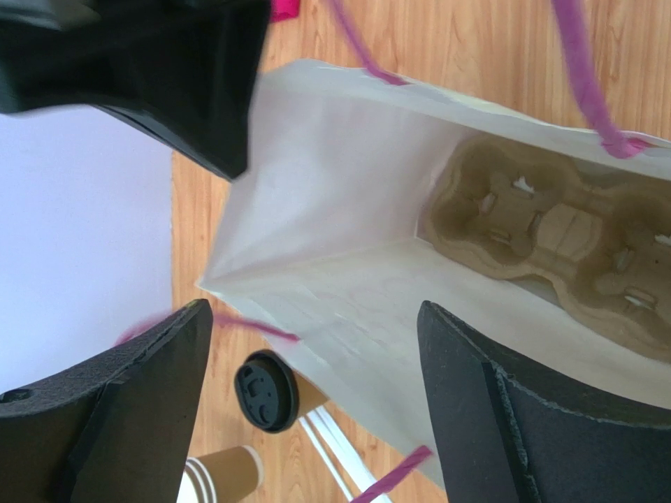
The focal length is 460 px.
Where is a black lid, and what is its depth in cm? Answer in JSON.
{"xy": [265, 378], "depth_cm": 47.1}
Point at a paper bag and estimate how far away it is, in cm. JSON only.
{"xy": [324, 267], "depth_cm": 30.0}
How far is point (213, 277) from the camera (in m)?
0.243
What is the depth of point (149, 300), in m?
0.775
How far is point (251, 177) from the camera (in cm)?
22.5
